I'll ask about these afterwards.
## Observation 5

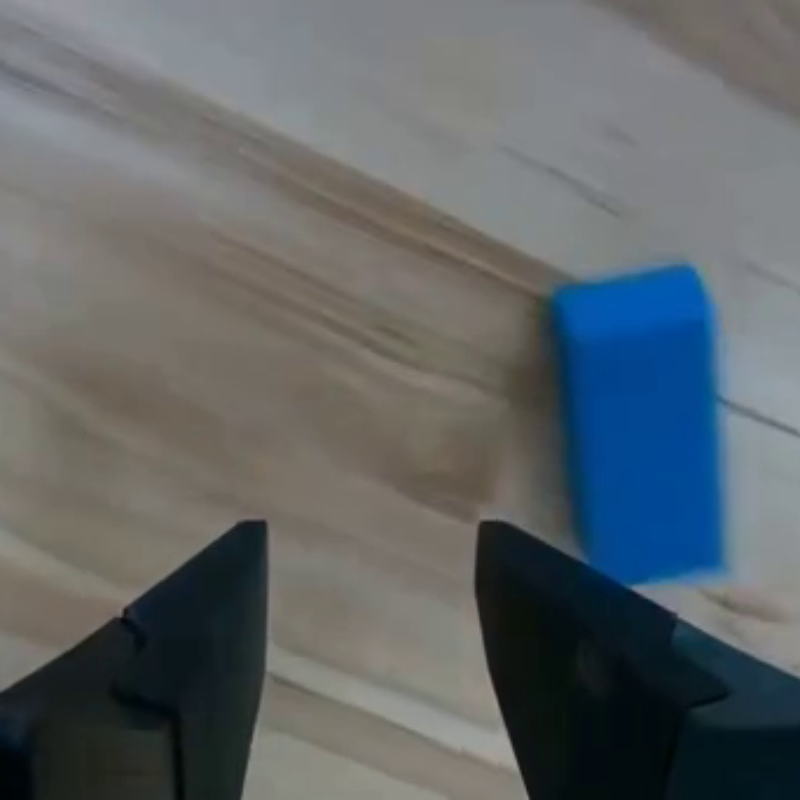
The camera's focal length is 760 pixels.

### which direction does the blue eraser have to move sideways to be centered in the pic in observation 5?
Left.

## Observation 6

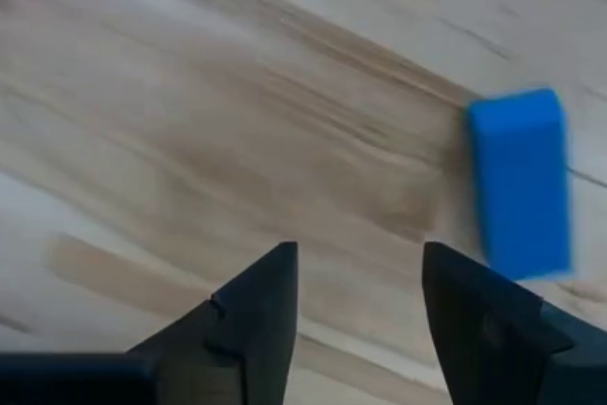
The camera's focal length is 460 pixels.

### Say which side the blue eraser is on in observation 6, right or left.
Right.

